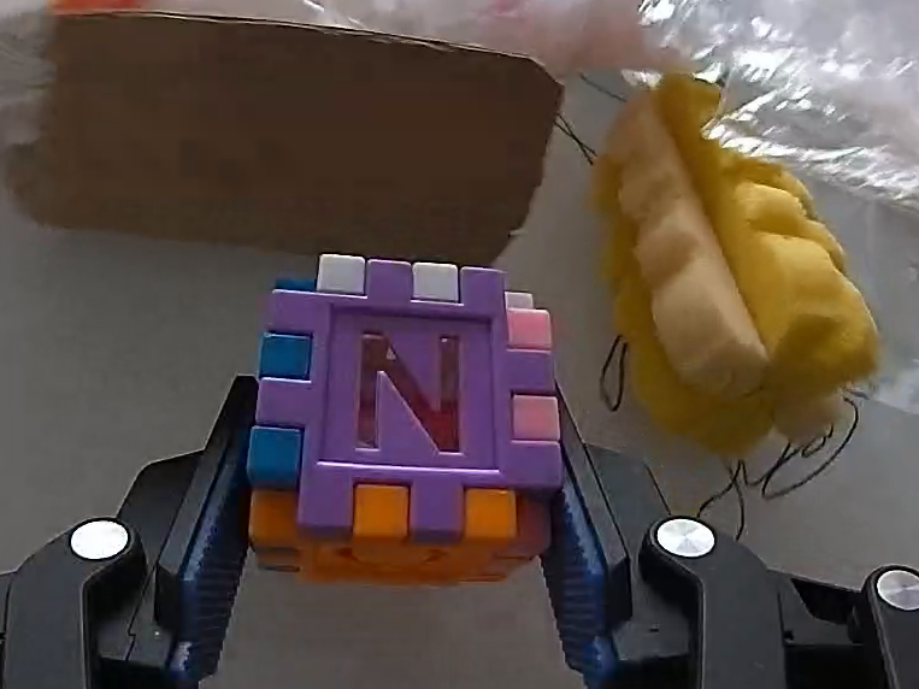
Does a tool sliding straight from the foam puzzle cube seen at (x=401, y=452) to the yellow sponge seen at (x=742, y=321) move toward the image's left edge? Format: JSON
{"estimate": "no"}
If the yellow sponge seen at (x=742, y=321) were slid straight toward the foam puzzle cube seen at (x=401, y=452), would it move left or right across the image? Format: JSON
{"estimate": "left"}
